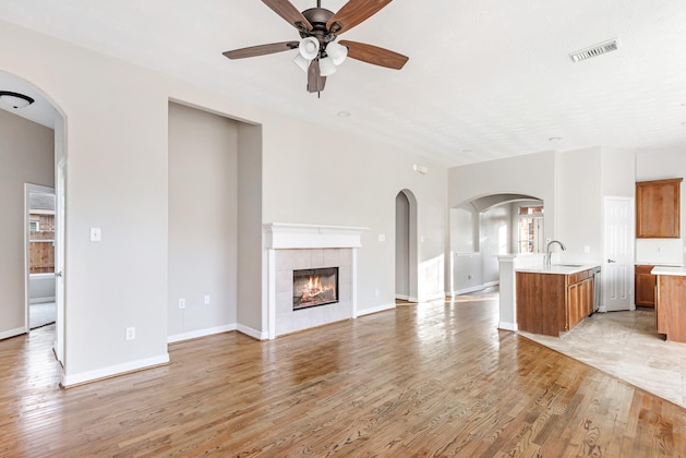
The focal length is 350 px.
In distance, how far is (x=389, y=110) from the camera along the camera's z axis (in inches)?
182

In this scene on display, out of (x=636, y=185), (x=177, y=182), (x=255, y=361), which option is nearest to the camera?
(x=255, y=361)

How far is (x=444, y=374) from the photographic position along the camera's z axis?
337cm

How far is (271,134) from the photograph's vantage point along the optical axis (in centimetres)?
465

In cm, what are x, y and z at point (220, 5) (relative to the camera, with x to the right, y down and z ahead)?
(-89, -162, 254)

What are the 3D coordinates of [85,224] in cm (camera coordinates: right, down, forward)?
(-233, -4, 317)

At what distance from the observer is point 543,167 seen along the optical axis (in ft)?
21.4

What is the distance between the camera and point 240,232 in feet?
16.1

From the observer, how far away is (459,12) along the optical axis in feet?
8.40

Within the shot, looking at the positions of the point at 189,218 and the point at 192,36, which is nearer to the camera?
the point at 192,36

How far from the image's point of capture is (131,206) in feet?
11.2

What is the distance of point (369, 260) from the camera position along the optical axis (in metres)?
6.02

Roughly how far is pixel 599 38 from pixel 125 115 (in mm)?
4268

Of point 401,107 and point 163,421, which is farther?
point 401,107

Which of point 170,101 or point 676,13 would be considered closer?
point 676,13

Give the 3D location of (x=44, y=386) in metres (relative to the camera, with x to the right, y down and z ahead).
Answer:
(-2.63, 1.39, 3.08)

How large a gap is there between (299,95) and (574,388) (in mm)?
4046

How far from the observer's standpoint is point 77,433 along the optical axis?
236 cm

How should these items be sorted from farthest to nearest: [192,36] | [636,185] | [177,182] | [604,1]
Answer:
1. [636,185]
2. [177,182]
3. [192,36]
4. [604,1]

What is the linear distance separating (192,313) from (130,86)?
8.87 feet

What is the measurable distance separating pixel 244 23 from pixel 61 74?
1.75 meters

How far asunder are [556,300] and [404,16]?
391 centimetres

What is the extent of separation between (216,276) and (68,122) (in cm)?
238
